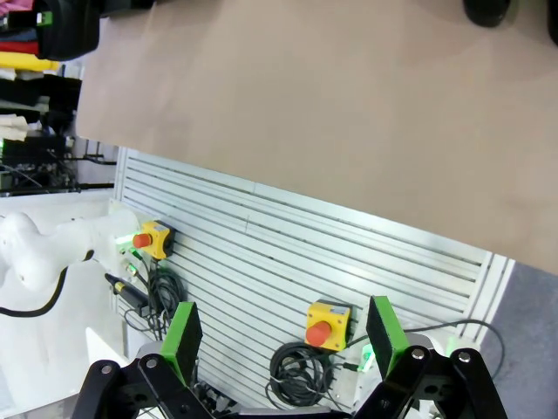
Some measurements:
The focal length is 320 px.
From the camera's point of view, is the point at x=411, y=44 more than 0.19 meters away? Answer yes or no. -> Yes
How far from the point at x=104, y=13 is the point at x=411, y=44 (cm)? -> Approximately 73.2 centimeters
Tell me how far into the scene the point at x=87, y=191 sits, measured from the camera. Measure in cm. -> Approximately 194.9 centimeters
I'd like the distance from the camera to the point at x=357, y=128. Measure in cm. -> Approximately 41.8 centimeters
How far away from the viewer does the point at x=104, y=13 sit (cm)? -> Approximately 60.9 centimeters
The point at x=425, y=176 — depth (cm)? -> Approximately 38.1 centimeters
